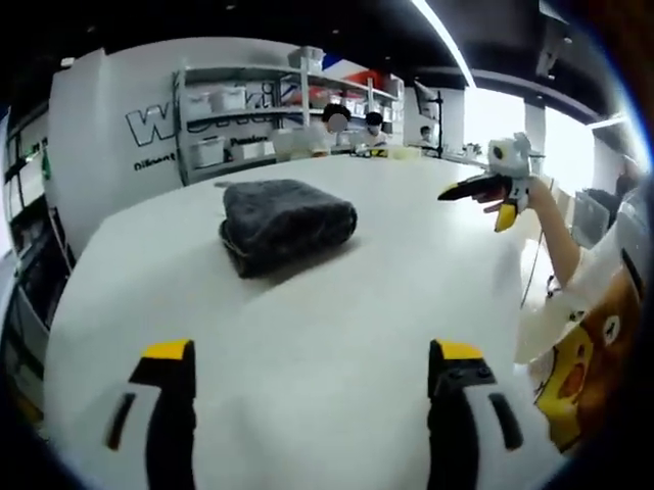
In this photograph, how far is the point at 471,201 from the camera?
22.01 inches

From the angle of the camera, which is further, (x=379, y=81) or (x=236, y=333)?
(x=379, y=81)

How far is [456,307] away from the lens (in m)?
0.207

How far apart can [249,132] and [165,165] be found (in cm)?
116.6

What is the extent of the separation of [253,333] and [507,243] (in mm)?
477

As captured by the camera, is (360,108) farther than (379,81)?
No

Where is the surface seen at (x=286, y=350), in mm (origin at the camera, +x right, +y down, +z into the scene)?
(-34, 94, 176)

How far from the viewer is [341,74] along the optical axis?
10.567 ft

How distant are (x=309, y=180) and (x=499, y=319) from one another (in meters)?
0.714

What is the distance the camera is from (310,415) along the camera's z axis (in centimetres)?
12.1

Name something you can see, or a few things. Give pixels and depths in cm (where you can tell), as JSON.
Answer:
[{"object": "shelf rack", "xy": [276, 112]}, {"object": "dark grey towel", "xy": [286, 223], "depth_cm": 26.5}, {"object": "white table", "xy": [337, 327], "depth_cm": 19.9}]

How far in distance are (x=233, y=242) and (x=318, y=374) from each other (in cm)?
21.5

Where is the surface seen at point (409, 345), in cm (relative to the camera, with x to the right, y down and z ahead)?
(7.8, 9.2, 17.3)

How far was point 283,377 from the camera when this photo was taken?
15.1 centimetres

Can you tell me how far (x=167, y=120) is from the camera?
158.3 cm

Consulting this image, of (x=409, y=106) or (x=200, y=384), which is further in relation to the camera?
(x=409, y=106)

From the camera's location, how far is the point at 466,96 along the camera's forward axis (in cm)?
369.1

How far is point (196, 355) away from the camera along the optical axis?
0.525ft
